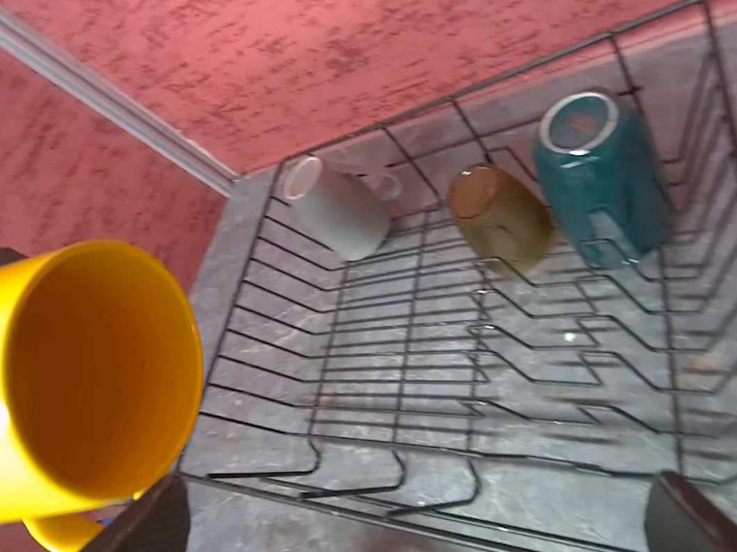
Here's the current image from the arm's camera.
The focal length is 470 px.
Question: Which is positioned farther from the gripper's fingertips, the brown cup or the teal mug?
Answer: brown cup

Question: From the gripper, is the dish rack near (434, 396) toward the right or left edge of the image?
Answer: right

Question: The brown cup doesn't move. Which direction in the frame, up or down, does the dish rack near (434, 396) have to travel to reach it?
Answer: up

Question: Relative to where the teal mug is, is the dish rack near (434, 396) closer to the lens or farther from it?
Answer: farther

